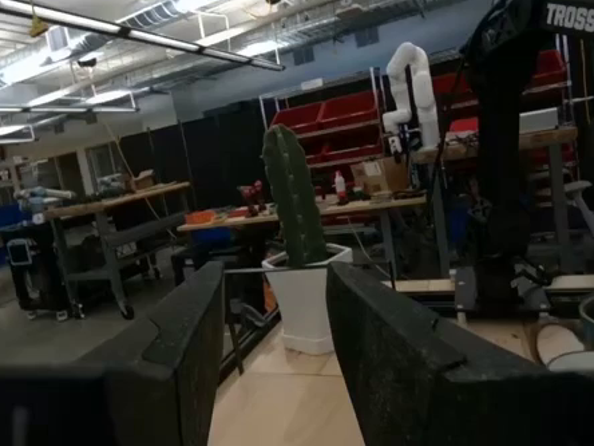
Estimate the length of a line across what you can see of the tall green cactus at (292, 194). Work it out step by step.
True size ≈ 6.3 cm
Opposite edges: (274, 199), (313, 189)
Apparent size = √((313 − 274)² + (199 − 189)²) = 40 px
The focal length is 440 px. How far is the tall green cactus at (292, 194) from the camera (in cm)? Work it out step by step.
Distance = focal length × true size ÷ apparent size = 440 × 6.3 ÷ 40 = 69.3 cm
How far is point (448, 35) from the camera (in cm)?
492.9
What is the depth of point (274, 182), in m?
0.687
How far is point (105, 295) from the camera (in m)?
4.165
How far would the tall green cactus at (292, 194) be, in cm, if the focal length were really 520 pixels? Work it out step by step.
Distance = focal length × true size ÷ apparent size = 520 × 6.3 ÷ 40 = 81.9 cm
